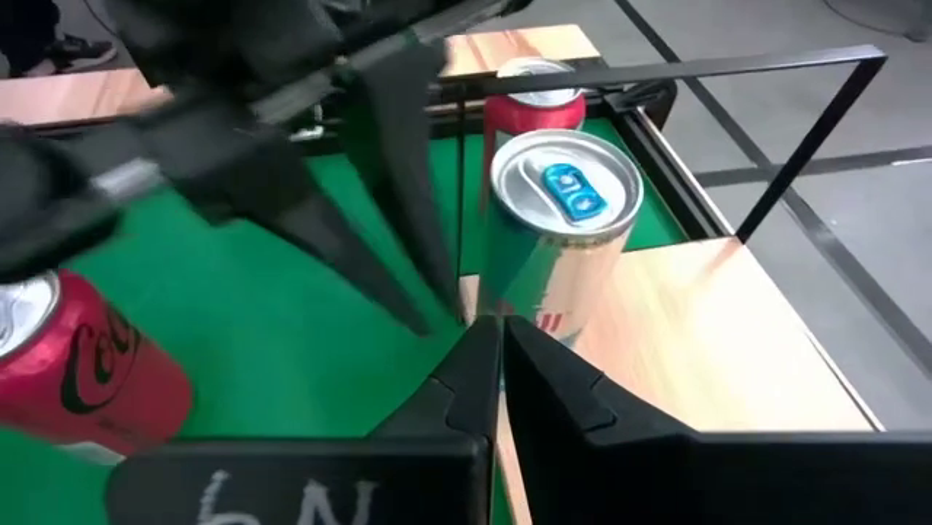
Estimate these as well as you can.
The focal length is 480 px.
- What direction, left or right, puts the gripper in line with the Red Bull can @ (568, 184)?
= right
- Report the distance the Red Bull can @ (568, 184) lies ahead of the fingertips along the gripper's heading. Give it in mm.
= 63
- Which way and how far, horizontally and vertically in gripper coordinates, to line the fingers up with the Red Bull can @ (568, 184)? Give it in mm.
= right: 25 / up: 24
